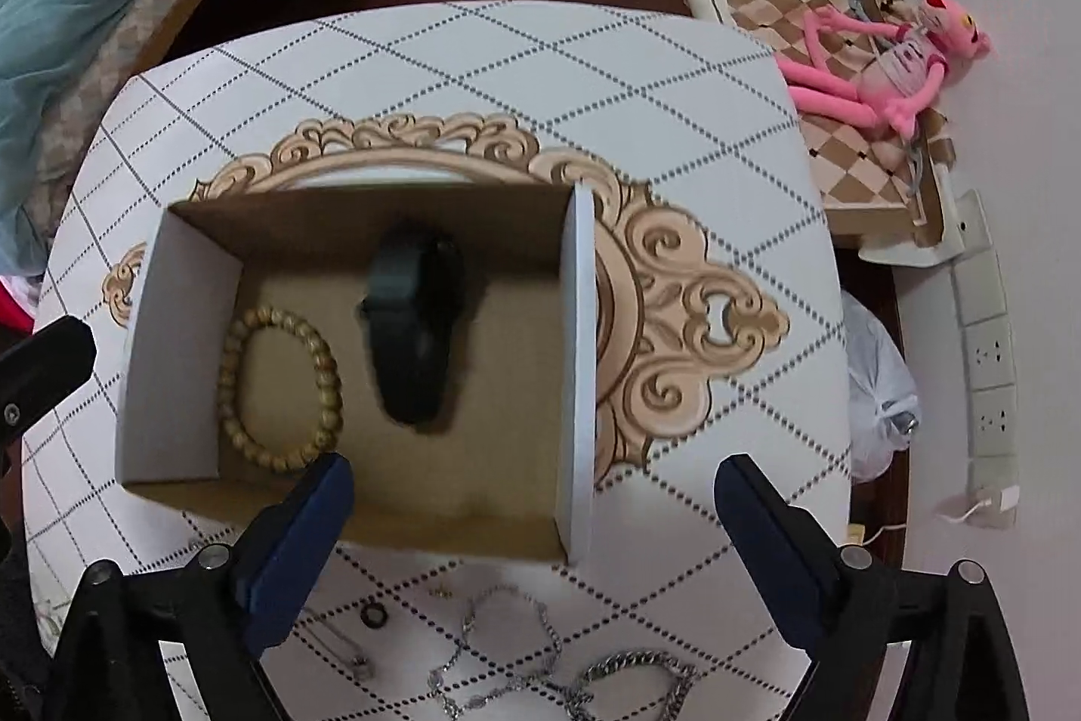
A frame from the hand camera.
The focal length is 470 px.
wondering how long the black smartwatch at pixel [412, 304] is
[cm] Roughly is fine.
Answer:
8
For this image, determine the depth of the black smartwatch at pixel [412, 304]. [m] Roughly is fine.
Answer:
0.16
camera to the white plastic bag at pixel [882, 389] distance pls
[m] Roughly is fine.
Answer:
0.48
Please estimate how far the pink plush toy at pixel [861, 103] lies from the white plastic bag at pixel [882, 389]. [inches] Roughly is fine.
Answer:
16
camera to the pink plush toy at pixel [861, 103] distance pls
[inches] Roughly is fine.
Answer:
20
